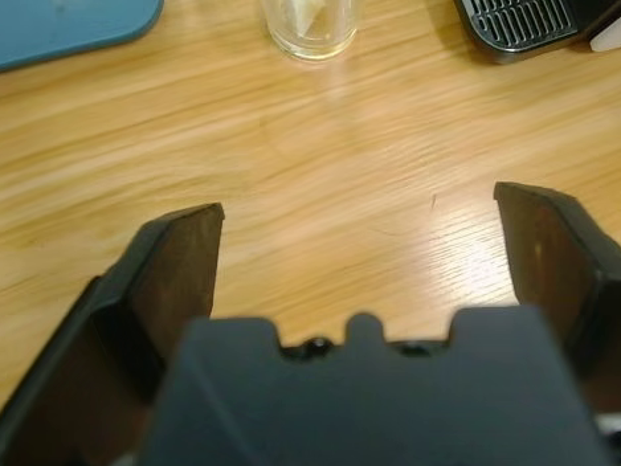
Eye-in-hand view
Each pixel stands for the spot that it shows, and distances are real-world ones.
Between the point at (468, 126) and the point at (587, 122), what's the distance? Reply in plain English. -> Close to 0.094 m.
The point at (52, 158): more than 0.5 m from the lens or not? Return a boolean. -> False
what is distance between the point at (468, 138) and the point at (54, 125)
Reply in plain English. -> It's about 0.279 m.
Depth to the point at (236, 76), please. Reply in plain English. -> About 0.277 m.
